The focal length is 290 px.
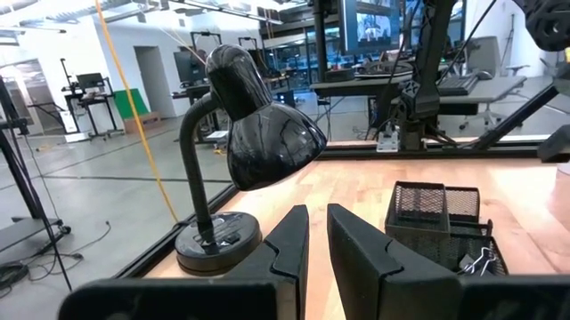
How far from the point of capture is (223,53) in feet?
1.03

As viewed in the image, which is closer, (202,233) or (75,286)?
(202,233)

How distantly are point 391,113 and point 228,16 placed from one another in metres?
5.44

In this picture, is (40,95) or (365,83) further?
(40,95)

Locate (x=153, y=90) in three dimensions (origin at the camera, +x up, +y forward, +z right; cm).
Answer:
(144.8, 568.8, -265.0)

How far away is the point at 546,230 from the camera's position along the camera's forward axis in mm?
375

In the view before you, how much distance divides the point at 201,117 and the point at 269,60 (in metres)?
5.06

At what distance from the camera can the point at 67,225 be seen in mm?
2493

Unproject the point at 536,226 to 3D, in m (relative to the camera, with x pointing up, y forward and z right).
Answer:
(-0.086, 0.388, 0.339)

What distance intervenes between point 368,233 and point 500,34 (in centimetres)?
470.5

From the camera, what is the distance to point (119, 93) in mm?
5618

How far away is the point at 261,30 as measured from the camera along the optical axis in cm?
527.8

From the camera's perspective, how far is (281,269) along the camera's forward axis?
0.06m

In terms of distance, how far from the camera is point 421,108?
631 millimetres

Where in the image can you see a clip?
(471,261)

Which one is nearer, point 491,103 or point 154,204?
point 491,103

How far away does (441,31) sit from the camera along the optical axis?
0.56 metres

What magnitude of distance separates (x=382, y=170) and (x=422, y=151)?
0.388 ft
